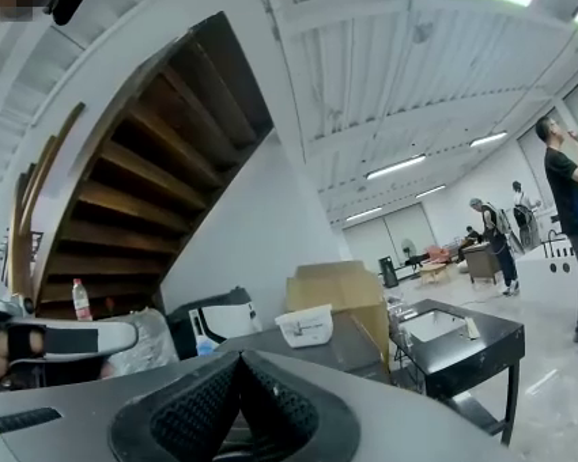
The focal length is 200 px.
Question: Which is further into the scene, point (335, 269) or point (386, 144)?
Answer: Seen from the camera, of point (335, 269) and point (386, 144) the further one is point (386, 144).

Question: Which is further into the scene, point (125, 98) or point (244, 150)?
Answer: Seen from the camera, of point (125, 98) and point (244, 150) the further one is point (244, 150).

Question: Which is further into the scene, point (405, 143) or point (350, 120)?
Answer: Seen from the camera, of point (405, 143) and point (350, 120) the further one is point (405, 143).

